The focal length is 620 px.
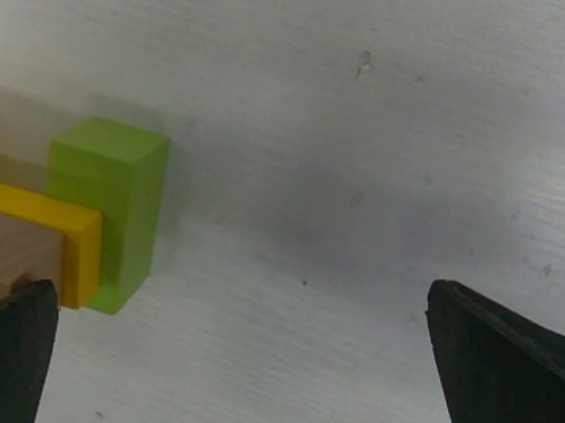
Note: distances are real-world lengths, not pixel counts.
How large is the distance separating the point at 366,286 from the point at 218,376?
6.2 cm

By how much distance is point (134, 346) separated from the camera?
0.690 feet

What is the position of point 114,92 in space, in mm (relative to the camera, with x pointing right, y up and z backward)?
(-48, 34, -175)

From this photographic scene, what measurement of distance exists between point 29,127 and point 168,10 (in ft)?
0.192

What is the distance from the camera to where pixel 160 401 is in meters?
0.218

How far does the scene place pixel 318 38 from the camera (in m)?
0.158

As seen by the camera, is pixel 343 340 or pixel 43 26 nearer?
pixel 43 26

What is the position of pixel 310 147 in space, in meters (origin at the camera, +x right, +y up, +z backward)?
(0.007, 0.017, -0.170)

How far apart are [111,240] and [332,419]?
95mm

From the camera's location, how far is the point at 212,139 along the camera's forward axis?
17.5 centimetres

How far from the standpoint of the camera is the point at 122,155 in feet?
0.526

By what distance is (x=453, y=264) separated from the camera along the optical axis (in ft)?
0.575

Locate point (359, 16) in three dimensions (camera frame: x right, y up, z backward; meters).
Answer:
(0.019, 0.048, -0.154)

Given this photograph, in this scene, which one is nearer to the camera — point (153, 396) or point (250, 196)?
point (250, 196)

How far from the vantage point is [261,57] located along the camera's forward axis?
163 mm

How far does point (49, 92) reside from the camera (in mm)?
179

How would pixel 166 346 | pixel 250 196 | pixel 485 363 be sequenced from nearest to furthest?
pixel 485 363
pixel 250 196
pixel 166 346

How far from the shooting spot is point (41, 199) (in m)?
0.163

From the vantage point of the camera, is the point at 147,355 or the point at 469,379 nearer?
the point at 469,379

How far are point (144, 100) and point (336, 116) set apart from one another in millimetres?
54

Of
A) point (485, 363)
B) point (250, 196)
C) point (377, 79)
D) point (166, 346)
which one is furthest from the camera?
point (166, 346)

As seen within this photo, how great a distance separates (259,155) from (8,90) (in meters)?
0.079
